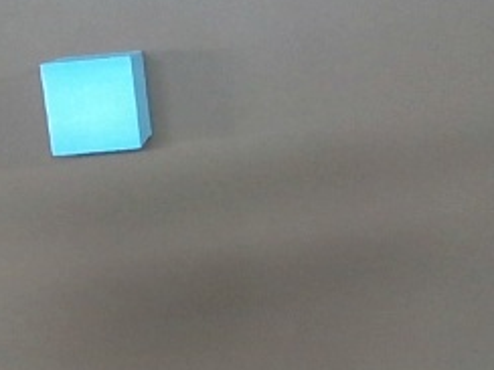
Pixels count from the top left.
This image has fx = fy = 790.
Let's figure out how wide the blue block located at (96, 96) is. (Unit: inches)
Approx. 2.6 in.
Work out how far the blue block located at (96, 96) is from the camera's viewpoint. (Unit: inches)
Approx. 20.3 in.
